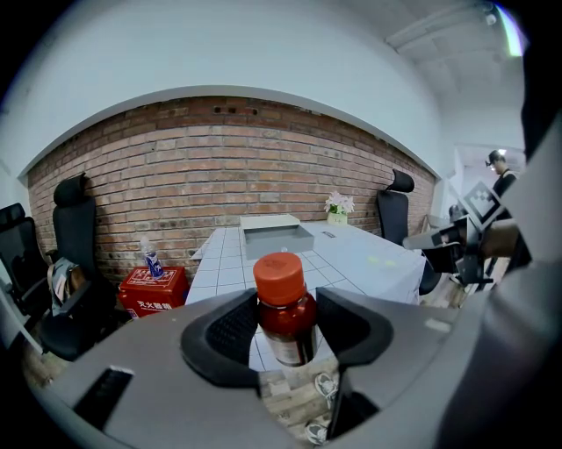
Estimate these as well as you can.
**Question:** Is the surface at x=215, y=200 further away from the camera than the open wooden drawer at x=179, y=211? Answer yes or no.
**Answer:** not in the image

**Question:** What is the distance between the camera and the surface at x=174, y=267 in centimeters?
**Answer:** about 64.2 cm

**Question:** Point to a bottle, then give the depth in centimeters.
**Answer:** x=283, y=308, 8.7 cm

